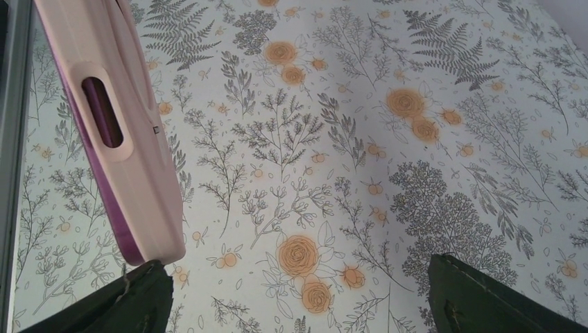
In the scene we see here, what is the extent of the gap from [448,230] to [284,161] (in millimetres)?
183

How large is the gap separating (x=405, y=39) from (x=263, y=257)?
1.109 ft

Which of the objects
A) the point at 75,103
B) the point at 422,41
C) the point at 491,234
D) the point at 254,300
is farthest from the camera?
the point at 422,41

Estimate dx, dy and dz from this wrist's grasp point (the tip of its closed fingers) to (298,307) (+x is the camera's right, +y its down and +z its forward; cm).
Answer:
(0.1, 9.2, 17.5)

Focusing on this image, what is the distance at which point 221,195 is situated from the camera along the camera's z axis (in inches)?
12.34

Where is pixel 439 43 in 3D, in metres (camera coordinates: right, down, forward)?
(0.195, -0.170, 0.399)

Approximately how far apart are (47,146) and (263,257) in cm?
28.2

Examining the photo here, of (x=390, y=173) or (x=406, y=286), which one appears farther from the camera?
(x=390, y=173)

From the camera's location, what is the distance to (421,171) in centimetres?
32.4

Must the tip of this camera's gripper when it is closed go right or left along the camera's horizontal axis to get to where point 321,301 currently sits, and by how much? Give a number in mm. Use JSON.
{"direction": "right", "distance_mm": 22}

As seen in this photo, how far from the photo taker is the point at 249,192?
315 mm

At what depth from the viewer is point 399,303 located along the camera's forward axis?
0.271m

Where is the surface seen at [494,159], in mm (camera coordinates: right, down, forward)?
(221, -10, 329)

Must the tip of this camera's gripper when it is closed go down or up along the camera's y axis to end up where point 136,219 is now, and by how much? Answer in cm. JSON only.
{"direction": "up", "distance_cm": 1.9}

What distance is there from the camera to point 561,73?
0.378 metres

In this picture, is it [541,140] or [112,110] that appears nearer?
[112,110]

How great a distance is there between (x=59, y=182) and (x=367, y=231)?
1.095 ft

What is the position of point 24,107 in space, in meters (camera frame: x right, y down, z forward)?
(-0.331, -0.076, 0.361)

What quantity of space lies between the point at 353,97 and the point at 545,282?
268 mm

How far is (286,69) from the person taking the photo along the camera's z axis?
0.382 metres

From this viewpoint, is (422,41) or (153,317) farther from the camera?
(422,41)

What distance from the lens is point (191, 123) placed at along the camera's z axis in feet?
1.148

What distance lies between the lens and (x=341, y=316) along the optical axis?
0.877ft

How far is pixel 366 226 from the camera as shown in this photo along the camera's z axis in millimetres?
300

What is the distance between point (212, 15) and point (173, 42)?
70 millimetres

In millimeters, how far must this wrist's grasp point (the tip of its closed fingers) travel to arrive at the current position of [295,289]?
197

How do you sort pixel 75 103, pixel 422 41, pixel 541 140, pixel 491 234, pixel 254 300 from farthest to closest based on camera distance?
pixel 422 41 → pixel 541 140 → pixel 491 234 → pixel 254 300 → pixel 75 103
